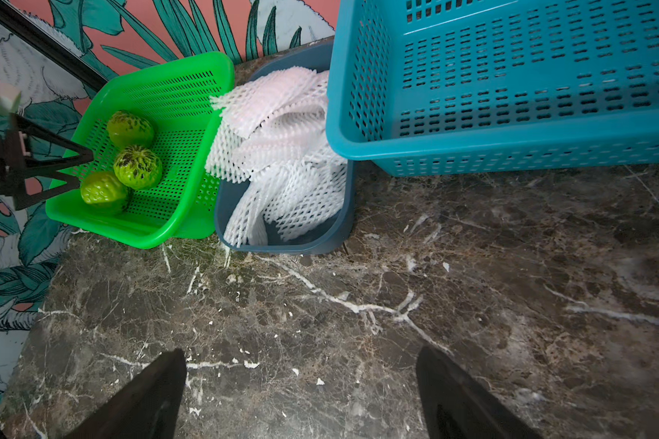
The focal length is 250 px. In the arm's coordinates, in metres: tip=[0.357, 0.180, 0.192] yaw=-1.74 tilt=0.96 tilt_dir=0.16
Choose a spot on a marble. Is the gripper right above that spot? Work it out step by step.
Marble: at (505, 268)
Going straight down, the gripper lands at: (376, 352)
Gap right in the image ≈ 0.118 m
Gap up in the image ≈ 0.064 m
Image right, in the arm's axes = (cos(yaw), sin(yaw)) = (cos(-1.74), sin(-1.74)) = (-0.168, -0.986)
Image up, in the arm's axes = (-sin(yaw), cos(yaw)) = (0.986, -0.168)
Move = gap right × image right + gap up × image up = 0.118 × (-0.168, -0.986) + 0.064 × (0.986, -0.168) = (0.043, -0.127) m
Target = tip + move = (0.357, 0.180) + (0.043, -0.127) = (0.400, 0.053) m
Length of the move = √(0.043² + (-0.127)²) = 0.134 m
Lined up (within 0.02 m)? 0.134 ≥ 0.02, so no
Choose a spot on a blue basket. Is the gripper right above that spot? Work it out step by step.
Blue basket: at (475, 81)
Going straight down, the gripper lands at: (376, 352)
Gap right in the image ≈ 0.139 m
Gap up in the image ≈ 0.254 m
Image right, in the arm's axes = (cos(yaw), sin(yaw)) = (cos(-1.74), sin(-1.74)) = (-0.168, -0.986)
Image up, in the arm's axes = (-sin(yaw), cos(yaw)) = (0.986, -0.168)
Move = gap right × image right + gap up × image up = 0.139 × (-0.168, -0.986) + 0.254 × (0.986, -0.168) = (0.227, -0.180) m
Target = tip + move = (0.357, 0.180) + (0.227, -0.180) = (0.584, 0.000) m
Length of the move = √(0.227² + (-0.180)²) = 0.290 m
Lined up (within 0.02 m)? 0.290 ≥ 0.02, so no
